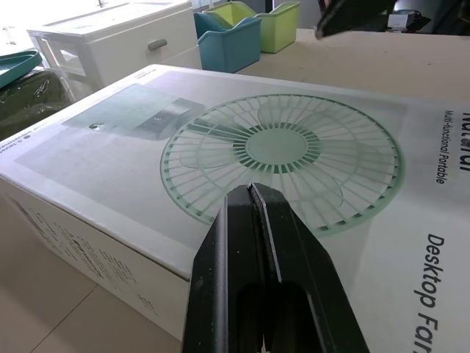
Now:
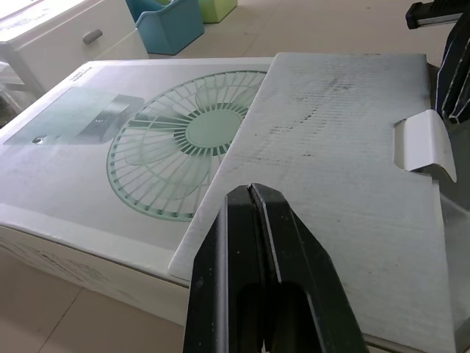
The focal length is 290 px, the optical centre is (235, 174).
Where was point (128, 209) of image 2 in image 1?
[179, 211]
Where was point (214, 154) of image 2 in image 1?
[275, 171]
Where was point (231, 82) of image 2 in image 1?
[296, 105]
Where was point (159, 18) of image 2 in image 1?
[222, 38]
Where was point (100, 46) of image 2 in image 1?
[162, 55]
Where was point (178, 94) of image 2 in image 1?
[240, 107]
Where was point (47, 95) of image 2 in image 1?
[110, 88]
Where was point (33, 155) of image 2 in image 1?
[88, 139]
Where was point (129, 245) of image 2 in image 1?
[176, 248]
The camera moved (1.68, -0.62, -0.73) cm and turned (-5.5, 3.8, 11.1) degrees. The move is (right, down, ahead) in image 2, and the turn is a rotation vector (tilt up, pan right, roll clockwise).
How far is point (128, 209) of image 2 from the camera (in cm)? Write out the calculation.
Same point in image 1: (179, 211)
Lens distortion: small
Without the rotation = (179, 211) rotated by (5.5, -3.8, -11.1) degrees = (165, 195)
Disparity in x = 165 - 128 = 37 px
Pixels from centre = 165 - 235 = -70 px
Depth = (focal length * move right - pixels from centre * move ahead) / disparity = (290 * 1.68 - (-70) * (-0.73)) / 37 = (487.2 - 51.1) / 37 = 436.1 / 37 = 11.8 cm
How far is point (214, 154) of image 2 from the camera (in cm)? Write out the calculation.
Same point in image 1: (275, 171)
Lens distortion: small
Without the rotation = (275, 171) rotated by (5.5, -3.8, -11.1) degrees = (252, 138)
Disparity in x = 252 - 214 = 38 px
Pixels from centre = 252 - 235 = 17 px
Depth = (focal length * move right - pixels from centre * move ahead) / disparity = (290 * 1.68 - 17 * (-0.73)) / 38 = (487.2 - (-12.41)) / 38 = 499.61 / 38 = 13.1 cm
